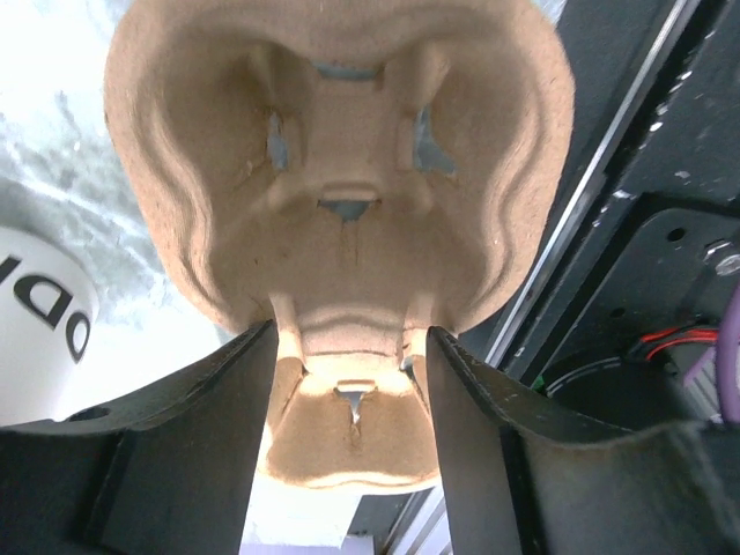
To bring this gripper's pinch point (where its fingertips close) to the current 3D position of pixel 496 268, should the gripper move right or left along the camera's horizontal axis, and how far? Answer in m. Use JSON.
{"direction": "right", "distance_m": 0.040}

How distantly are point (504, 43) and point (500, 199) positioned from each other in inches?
1.37

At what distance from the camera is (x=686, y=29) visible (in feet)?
0.426

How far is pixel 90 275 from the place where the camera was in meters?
0.181

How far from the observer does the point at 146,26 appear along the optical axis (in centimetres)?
7.9

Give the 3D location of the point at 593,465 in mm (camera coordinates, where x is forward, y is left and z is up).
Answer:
(45, -23, -19)

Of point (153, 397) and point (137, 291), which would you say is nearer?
point (153, 397)

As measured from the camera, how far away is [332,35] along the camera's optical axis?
0.084 meters

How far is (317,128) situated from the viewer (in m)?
0.138

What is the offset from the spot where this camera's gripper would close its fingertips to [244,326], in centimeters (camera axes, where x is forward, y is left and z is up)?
(-1.3, 3.2, 0.4)

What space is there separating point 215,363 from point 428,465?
13.8 centimetres

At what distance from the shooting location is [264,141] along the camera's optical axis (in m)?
0.136

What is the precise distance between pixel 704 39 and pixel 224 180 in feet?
0.464

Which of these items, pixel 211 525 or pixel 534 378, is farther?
pixel 534 378

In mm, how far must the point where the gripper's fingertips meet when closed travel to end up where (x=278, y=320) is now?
24

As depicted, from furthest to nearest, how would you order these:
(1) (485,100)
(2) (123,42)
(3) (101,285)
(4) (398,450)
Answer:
(4) (398,450), (3) (101,285), (1) (485,100), (2) (123,42)

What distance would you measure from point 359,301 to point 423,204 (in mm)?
38

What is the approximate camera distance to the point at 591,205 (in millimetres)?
168

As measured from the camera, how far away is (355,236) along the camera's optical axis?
15.4 centimetres

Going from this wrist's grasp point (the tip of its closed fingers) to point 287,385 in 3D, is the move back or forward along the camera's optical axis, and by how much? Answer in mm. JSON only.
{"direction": "forward", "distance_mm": 37}

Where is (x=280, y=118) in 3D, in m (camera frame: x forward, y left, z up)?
(0.135, 0.026, 0.049)

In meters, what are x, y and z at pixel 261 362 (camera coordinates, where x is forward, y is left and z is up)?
(0.134, 0.032, -0.024)

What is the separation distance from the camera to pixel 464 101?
0.369 ft

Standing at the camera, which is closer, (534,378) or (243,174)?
(243,174)

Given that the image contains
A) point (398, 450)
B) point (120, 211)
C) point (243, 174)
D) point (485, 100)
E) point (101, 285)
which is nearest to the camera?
point (485, 100)

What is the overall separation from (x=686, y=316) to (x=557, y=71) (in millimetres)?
155

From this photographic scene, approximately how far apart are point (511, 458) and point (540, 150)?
0.212 ft
